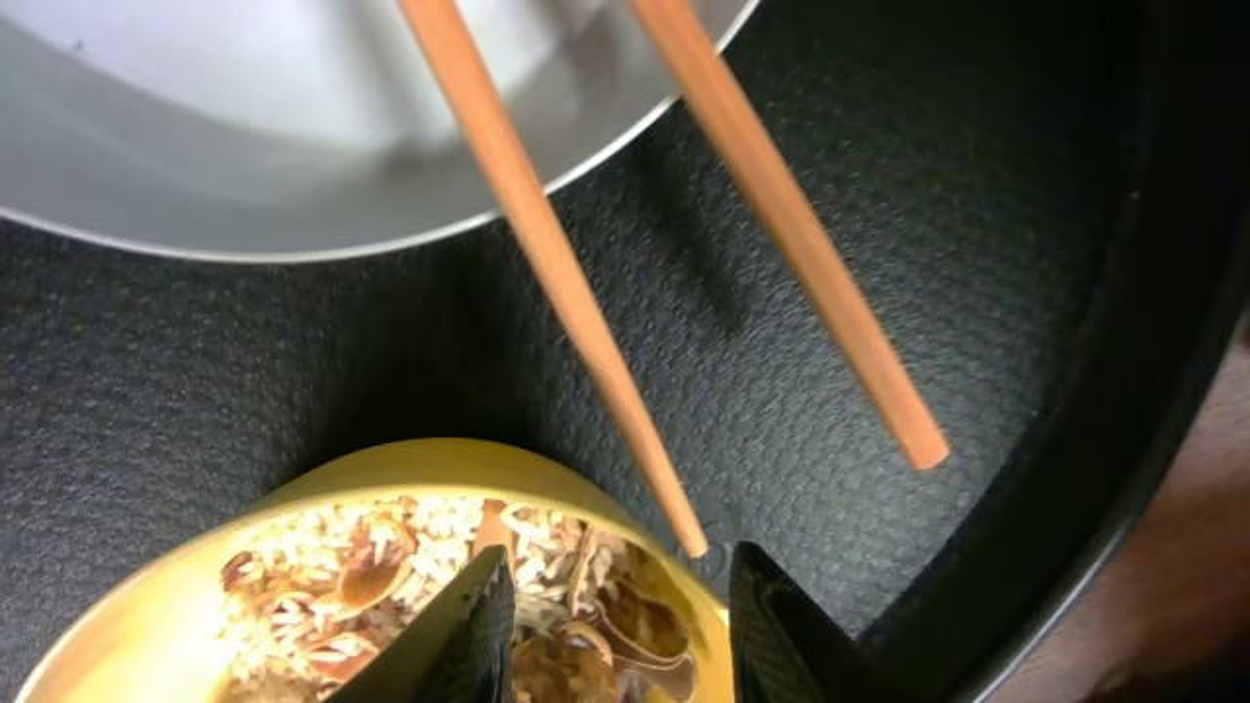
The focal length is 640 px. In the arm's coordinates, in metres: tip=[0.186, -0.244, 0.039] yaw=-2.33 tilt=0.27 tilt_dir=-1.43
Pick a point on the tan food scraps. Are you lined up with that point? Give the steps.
Tan food scraps: pixel (333, 577)
Where the gripper would land: (586, 453)
Offset right in the picture ≈ -0.050 m
Offset up in the picture ≈ -0.014 m
Picture right, in the arm's axes = (cos(yaw), sin(yaw)) = (cos(-2.33), sin(-2.33)) = (-0.688, -0.725)
Picture up, in the arm's axes = (-sin(yaw), cos(yaw)) = (0.725, -0.688)
Move = offset right * picture right + offset up * picture up = -0.050 * (-0.688, -0.725) + (-0.014) * (0.725, -0.688) = (0.024, 0.046) m
Goal = tip + move = (0.186, -0.244) + (0.024, 0.046) = (0.210, -0.198) m
Distance to move = sqrt(0.024^2 + 0.046^2) = 0.052 m
Lined up (within 0.02 m)? 0.052 >= 0.02, so no
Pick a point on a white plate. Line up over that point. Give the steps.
White plate: pixel (293, 137)
Where the gripper would land: (586, 453)
Offset right in the picture ≈ -0.053 m
Offset up in the picture ≈ 0.066 m
Picture right, in the arm's axes = (cos(yaw), sin(yaw)) = (cos(-2.33), sin(-2.33)) = (-0.688, -0.725)
Picture up, in the arm's axes = (-sin(yaw), cos(yaw)) = (0.725, -0.688)
Move = offset right * picture right + offset up * picture up = -0.053 * (-0.688, -0.725) + 0.066 * (0.725, -0.688) = (0.084, -0.007) m
Goal = tip + move = (0.186, -0.244) + (0.084, -0.007) = (0.270, -0.251) m
Distance to move = sqrt(0.084^2 + (-0.007)^2) = 0.084 m
Lined up before the move (within 0.02 m)? 0.084 >= 0.02, so no
